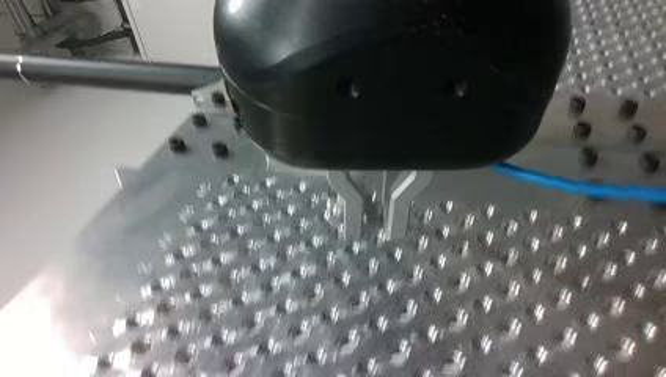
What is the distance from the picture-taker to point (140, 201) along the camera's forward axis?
10.48 inches

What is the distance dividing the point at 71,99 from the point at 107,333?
194.3 cm

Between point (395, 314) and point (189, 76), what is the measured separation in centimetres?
34.1

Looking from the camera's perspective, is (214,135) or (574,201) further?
(214,135)

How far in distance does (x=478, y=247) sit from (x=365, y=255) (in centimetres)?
5.3

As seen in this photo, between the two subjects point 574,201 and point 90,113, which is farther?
point 90,113

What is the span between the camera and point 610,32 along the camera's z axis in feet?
1.293

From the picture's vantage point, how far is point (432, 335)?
188 mm

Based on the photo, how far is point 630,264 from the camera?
0.210 m

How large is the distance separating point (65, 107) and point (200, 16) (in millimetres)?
643

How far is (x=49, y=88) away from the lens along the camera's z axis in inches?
76.03

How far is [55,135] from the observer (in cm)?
166.8

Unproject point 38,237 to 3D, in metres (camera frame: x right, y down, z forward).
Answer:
(-0.811, 0.105, 1.303)

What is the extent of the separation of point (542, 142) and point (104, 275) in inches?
9.78

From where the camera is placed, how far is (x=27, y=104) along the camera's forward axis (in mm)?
1852

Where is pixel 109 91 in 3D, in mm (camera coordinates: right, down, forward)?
(-890, -419, 1874)

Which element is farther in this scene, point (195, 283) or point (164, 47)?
point (164, 47)

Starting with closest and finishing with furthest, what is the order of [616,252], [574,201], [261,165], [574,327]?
[574,327] < [616,252] < [574,201] < [261,165]

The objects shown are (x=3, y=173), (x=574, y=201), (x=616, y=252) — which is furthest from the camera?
(x=3, y=173)

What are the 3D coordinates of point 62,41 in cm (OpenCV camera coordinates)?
(-112.6, -64.6, 196.3)

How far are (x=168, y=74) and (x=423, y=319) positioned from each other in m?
0.364

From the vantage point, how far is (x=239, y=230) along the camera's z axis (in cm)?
24.5

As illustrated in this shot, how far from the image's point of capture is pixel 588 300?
19.6 centimetres
